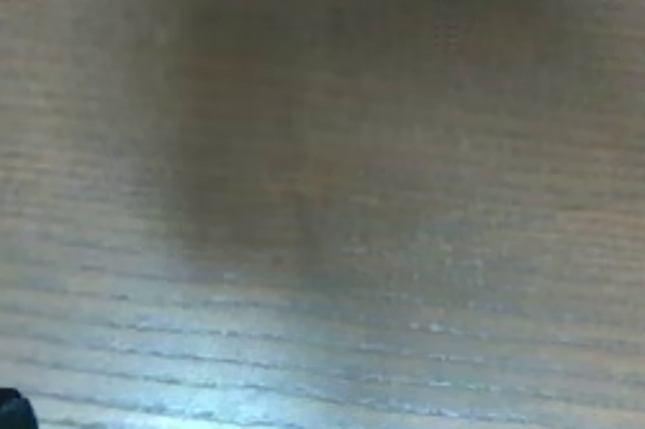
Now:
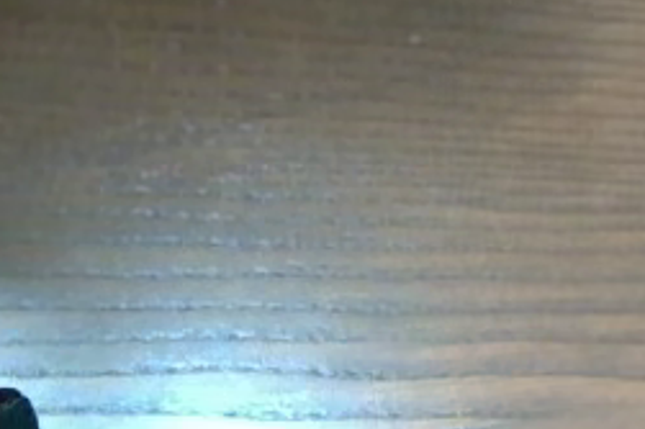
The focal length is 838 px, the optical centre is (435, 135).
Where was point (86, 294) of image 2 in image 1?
[428, 345]
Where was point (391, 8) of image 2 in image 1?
out of view
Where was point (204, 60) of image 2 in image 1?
[529, 160]
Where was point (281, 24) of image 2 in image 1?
[591, 134]
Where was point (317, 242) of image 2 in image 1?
[613, 319]
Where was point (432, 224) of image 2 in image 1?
out of view
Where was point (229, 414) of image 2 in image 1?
out of view
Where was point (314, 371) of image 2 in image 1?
out of view
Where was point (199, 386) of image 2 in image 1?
out of view
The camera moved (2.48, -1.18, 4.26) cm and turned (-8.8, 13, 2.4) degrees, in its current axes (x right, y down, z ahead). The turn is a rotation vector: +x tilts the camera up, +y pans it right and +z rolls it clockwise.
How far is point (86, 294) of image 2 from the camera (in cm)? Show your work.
Match in image 1: (428, 345)
Lens distortion: small
Corrected for the turn = (428, 345) rotated by (8.8, -13, -2.4) degrees = (243, 220)
Disparity in x = 243 - 86 = 157 px
Pixels from centre = 243 - 435 = -192 px
Depth = (focal length * move right - pixels from centre * move ahead) / disparity = (838 * 2.48 - (-192) * 4.26) / 157 = (2078.24 - (-817.92)) / 157 = 2896.16 / 157 = 18.4 cm
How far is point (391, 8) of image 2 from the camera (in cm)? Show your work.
Match in image 1: out of view, so can't triangulate
Depth by eye: about 20.1 cm
